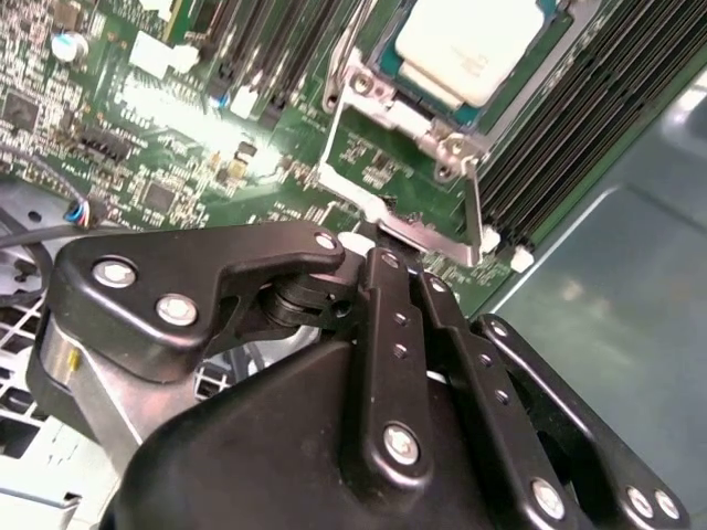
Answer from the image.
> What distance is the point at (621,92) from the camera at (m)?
~0.175 meters.
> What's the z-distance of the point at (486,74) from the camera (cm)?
~16.3 centimeters.
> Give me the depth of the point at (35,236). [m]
~0.179 meters.
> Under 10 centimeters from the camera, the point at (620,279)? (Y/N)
N.
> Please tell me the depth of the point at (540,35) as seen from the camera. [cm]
~16.2 centimeters.
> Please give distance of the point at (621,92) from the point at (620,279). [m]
~0.076 meters.
